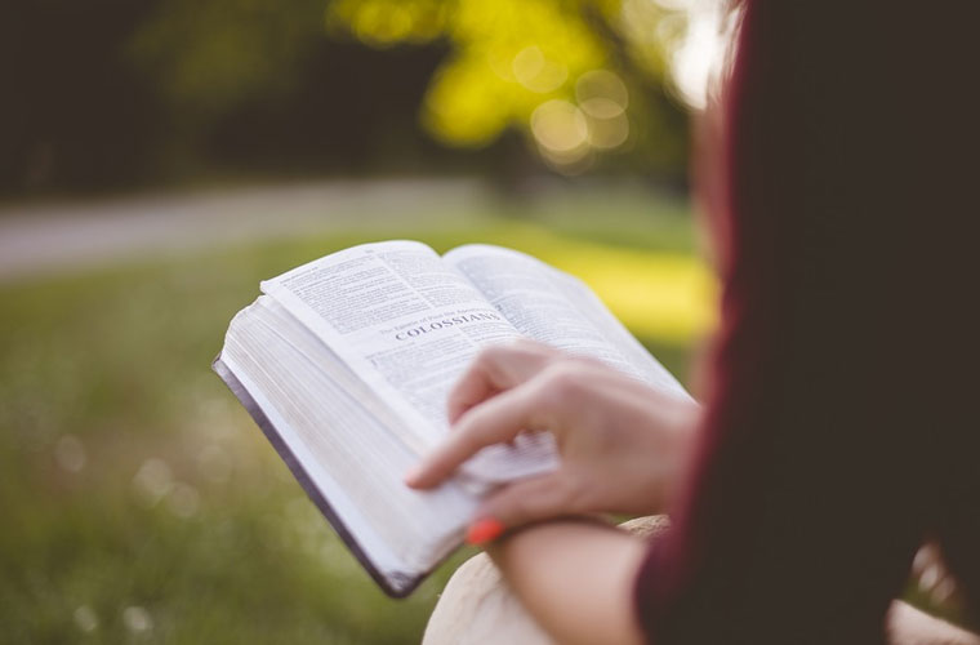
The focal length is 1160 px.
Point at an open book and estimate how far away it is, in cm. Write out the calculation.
Location: (396, 381)
Edges: (272, 443), (589, 292)
Size in the image = √((589 - 272)² + (443 - 292)²) = 351 px
Real size ≈ 22.0 cm
Depth = focal length × real size / size in the image = 1160 × 22.0 / 351 = 72.7 cm
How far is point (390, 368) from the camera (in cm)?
70.4
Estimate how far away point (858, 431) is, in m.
0.53
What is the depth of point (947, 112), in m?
0.52
